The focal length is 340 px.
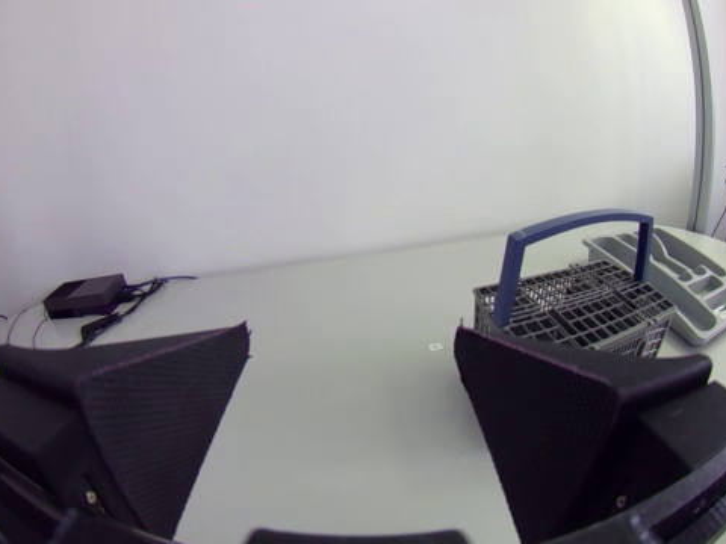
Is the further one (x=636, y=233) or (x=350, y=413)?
(x=636, y=233)

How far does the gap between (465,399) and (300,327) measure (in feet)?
0.977

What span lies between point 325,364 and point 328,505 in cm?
22.0

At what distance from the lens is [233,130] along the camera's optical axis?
66.3 cm

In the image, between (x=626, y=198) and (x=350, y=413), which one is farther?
(x=626, y=198)

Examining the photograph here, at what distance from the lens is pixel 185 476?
6.4 cm

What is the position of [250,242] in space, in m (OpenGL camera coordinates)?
(-0.264, 0.067, -0.772)

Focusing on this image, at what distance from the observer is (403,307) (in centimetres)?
58.5

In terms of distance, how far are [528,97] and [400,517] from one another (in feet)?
2.913

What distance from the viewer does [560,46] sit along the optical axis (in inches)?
25.72

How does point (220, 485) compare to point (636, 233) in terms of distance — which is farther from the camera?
point (636, 233)

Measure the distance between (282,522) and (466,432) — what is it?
0.698 feet

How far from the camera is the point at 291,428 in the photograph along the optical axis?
0.367 m

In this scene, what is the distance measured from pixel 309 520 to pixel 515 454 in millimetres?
281

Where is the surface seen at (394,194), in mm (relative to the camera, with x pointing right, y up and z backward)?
(72, 178, -772)

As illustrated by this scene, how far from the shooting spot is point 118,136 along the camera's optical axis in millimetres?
617

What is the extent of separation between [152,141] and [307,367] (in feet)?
2.024

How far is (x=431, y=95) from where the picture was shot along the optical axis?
27.03 inches

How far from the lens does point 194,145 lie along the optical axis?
26.04 inches

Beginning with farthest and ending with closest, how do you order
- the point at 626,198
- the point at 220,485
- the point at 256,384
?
1. the point at 626,198
2. the point at 256,384
3. the point at 220,485

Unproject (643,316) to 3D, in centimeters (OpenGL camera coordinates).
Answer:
(30.1, -5.5, -27.6)

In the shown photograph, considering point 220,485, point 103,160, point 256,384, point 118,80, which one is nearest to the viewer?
point 220,485

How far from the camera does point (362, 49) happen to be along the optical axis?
2.051 feet
